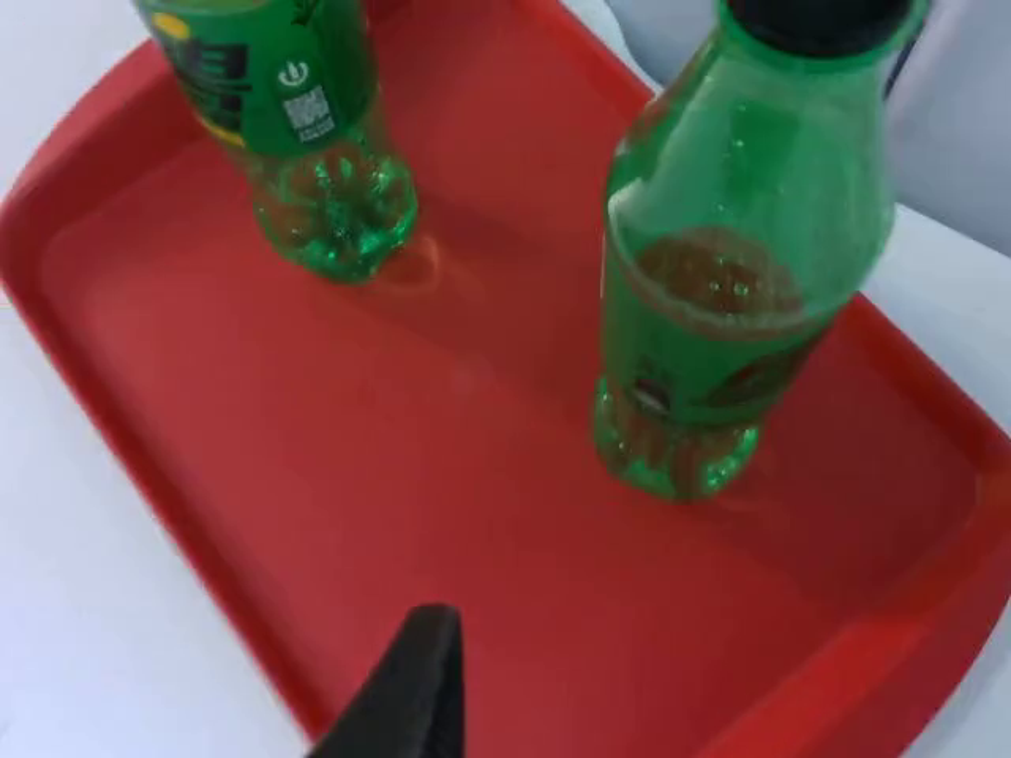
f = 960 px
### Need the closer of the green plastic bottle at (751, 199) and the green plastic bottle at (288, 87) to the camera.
the green plastic bottle at (751, 199)

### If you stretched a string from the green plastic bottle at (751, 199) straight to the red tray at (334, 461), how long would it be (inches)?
8.8 inches

